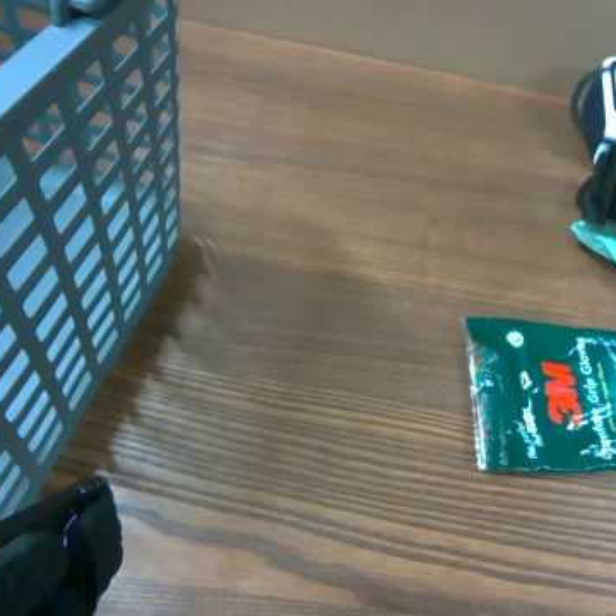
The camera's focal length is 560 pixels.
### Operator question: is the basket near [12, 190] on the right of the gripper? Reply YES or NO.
NO.

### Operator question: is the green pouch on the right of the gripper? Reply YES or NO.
YES.

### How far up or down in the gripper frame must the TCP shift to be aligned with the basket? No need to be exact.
Looking through the wrist camera, the vertical separation between the gripper's forward line and the basket is 17 mm up.

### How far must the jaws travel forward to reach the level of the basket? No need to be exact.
The basket lies ahead of the gripper tips, along the gripper axis, by 153 mm.

